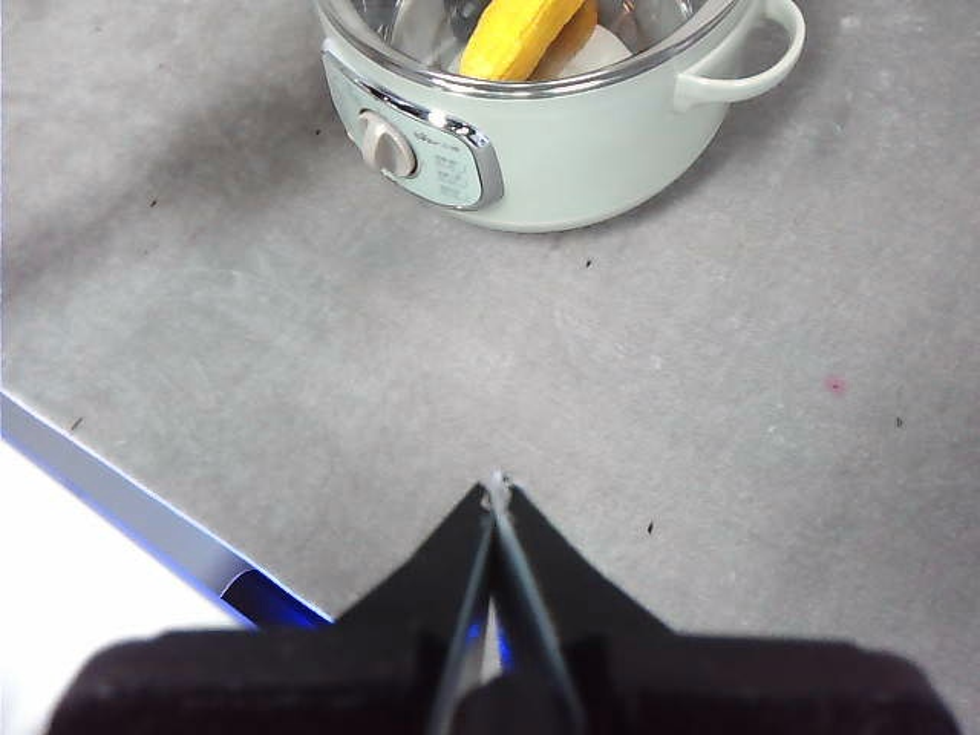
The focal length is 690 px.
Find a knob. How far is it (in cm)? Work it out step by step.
Location: (386, 152)
Endpoints: (359, 124), (409, 173)
Apparent size = √((409 − 359)² + (173 − 124)²) = 70 px
Real size ≈ 3.6 cm
Depth = focal length × real size / apparent size = 690 × 3.6 / 70 = 35.5 cm
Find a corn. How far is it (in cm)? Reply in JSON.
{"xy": [512, 37], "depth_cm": 39.0}
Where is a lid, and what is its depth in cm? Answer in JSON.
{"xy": [417, 39], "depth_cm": 43.4}
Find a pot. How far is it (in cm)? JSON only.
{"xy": [553, 153], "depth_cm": 35.2}
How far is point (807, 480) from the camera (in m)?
0.37
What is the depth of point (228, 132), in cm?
49.6
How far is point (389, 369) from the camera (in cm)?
42.2
